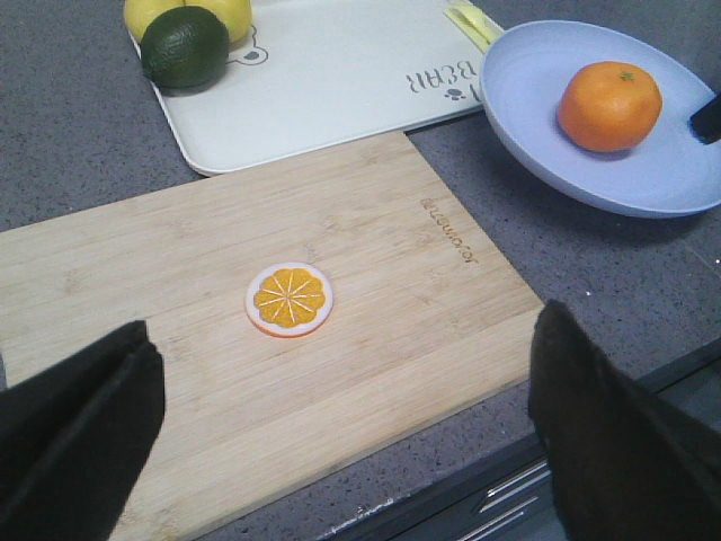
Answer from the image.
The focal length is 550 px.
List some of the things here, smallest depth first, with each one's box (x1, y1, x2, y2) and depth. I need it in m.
1. orange slice: [246, 261, 333, 337], 0.362 m
2. wooden cutting board: [0, 133, 541, 541], 0.363 m
3. orange fruit: [557, 61, 662, 152], 0.434 m
4. green avocado: [140, 6, 230, 89], 0.481 m
5. light blue plate: [480, 20, 721, 218], 0.489 m
6. white tray: [155, 0, 481, 176], 0.553 m
7. yellow-green plastic object: [444, 1, 502, 52], 0.619 m

